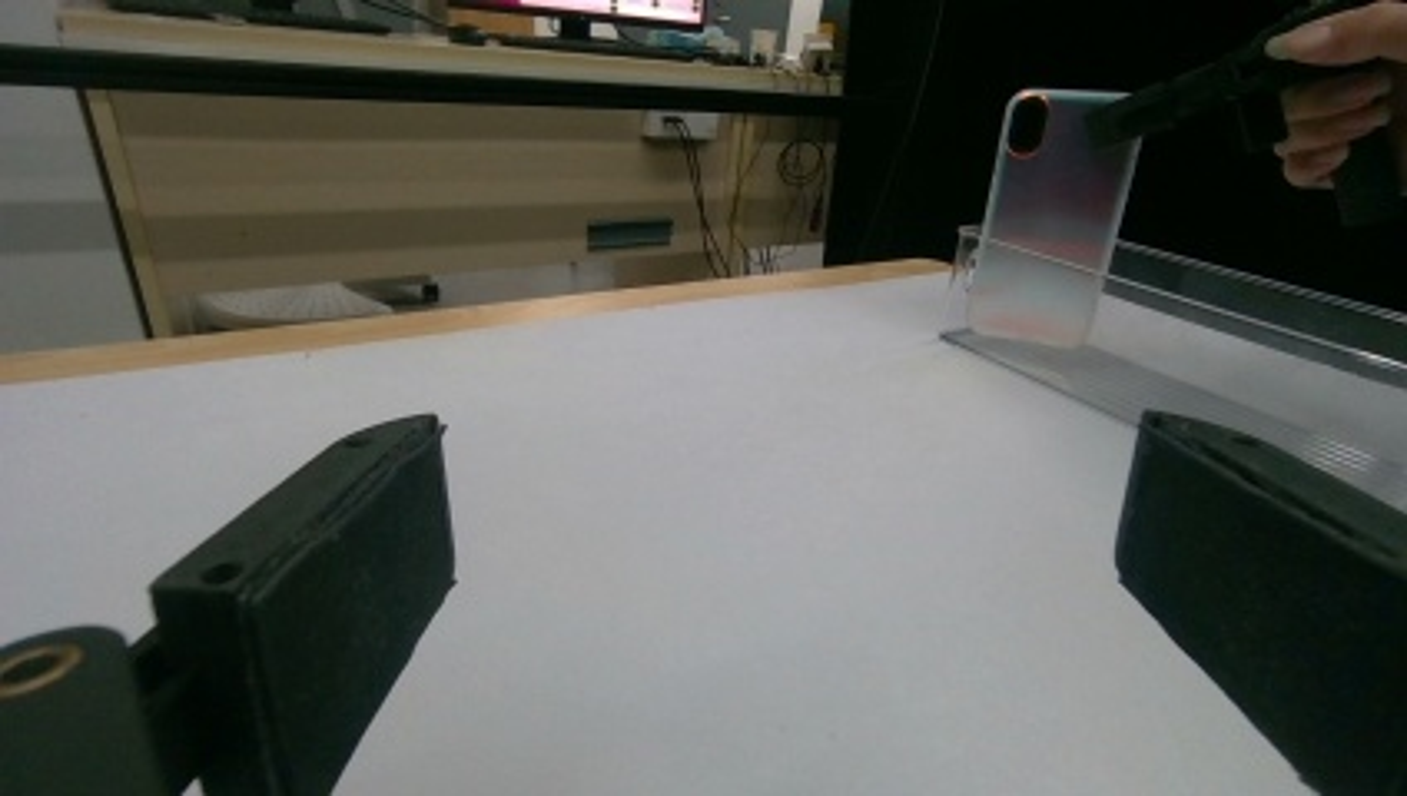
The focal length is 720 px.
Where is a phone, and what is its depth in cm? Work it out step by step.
Position in the image: (1063, 177)
Opposite edges: (1026, 339), (1080, 90)
Apparent span = √((1080 − 1026)² + (339 − 90)²) = 255 px
Real span ≈ 14.6 cm
Depth = focal length × real span / apparent span = 720 × 14.6 / 255 = 41.2 cm
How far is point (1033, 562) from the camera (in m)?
0.270
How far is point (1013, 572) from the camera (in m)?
0.263
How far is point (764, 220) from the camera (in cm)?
171.6
